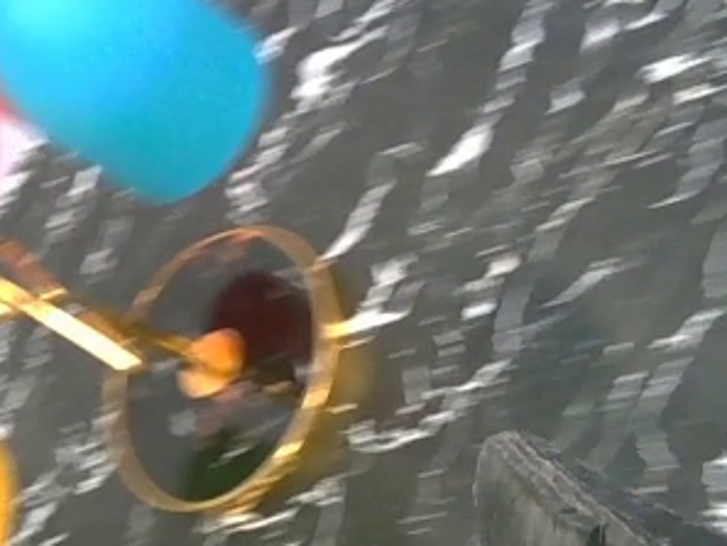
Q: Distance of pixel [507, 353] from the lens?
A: I'd estimate 42.9 centimeters.
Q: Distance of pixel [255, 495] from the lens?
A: I'd estimate 47.2 centimeters.
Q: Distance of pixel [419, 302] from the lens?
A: I'd estimate 46.6 centimeters.
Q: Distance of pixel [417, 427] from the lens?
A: I'd estimate 44.1 centimeters.
